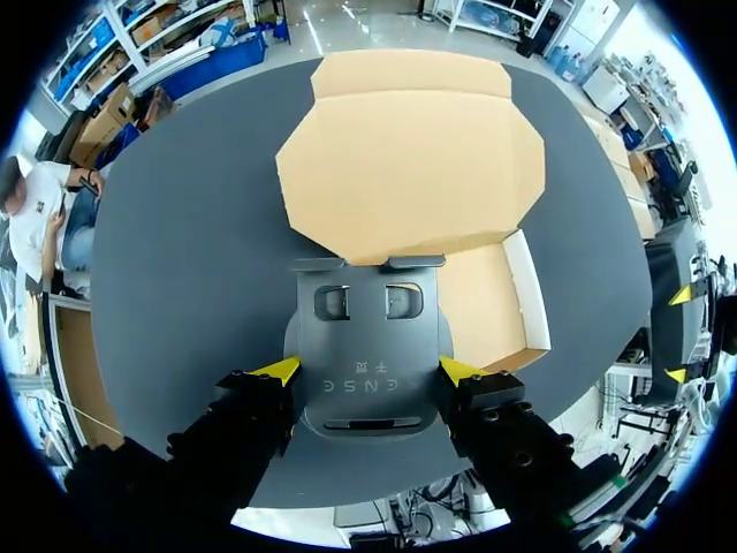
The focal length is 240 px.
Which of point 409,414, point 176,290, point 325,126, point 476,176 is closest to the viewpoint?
point 409,414

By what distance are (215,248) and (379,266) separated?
237 millimetres

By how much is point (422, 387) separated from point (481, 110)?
22.6 centimetres

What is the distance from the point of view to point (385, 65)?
0.467ft

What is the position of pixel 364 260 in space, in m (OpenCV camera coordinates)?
(-0.006, -0.009, 0.218)

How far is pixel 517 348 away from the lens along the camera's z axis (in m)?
0.236

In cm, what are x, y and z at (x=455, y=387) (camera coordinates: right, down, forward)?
(3.1, 4.2, 7.7)

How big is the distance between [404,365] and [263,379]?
5.7 cm

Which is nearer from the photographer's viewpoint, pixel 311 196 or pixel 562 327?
pixel 311 196

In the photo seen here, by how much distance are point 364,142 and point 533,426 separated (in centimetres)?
19.5

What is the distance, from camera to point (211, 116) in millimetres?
288

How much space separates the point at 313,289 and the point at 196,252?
0.240 meters

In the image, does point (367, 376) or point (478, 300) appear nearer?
point (367, 376)

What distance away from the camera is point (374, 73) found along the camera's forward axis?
145 millimetres

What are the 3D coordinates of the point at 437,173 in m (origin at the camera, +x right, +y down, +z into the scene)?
(0.056, -0.082, 0.189)

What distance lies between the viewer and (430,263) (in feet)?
0.317

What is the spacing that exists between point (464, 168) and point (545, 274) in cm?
18.7

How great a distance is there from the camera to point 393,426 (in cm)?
9.3

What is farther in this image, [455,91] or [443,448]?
[443,448]

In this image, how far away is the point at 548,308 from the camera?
9.89 inches

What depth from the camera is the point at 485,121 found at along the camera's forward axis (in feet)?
0.573

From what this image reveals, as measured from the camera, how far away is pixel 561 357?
0.785 feet

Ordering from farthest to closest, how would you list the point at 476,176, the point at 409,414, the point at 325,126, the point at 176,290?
the point at 176,290
the point at 476,176
the point at 325,126
the point at 409,414
